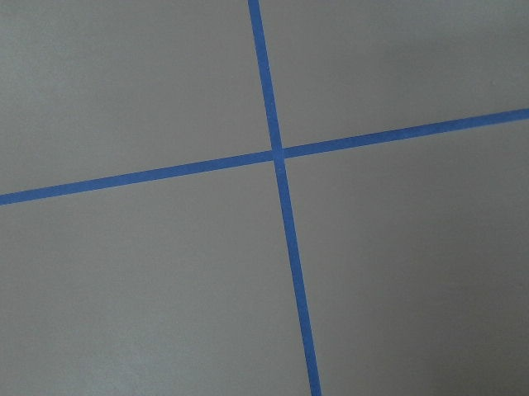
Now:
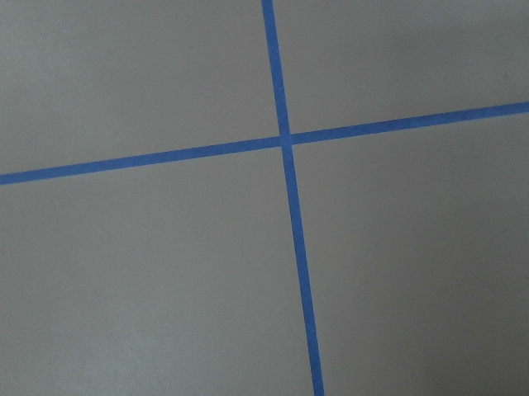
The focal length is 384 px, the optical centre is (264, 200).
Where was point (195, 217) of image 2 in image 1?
[191, 232]
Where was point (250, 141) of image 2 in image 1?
[243, 156]
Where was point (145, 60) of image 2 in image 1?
[138, 80]
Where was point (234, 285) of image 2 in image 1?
[231, 299]
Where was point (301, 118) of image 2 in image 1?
[292, 132]
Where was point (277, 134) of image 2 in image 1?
[269, 148]
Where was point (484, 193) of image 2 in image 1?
[475, 201]
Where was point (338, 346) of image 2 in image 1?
[336, 357]
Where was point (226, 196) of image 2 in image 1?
[221, 211]
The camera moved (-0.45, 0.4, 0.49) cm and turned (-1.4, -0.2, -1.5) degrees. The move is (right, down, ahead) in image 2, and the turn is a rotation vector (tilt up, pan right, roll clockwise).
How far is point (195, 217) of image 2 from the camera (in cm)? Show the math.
In image 1: (191, 232)
Lens distortion: small
With the camera's turn undone = (191, 232) rotated by (1.4, 0.2, 1.5) degrees = (192, 221)
Parallax in y = 221 − 217 = 4 px, too small to triangulate
Depth ≈ 36.8 cm
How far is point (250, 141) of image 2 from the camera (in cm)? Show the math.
In image 1: (243, 156)
Lens distortion: small
With the camera's turn undone = (243, 156) rotated by (1.4, 0.2, 1.5) degrees = (246, 146)
Parallax in y = 146 − 141 = 5 px, too small to triangulate
Depth ≈ 36.0 cm
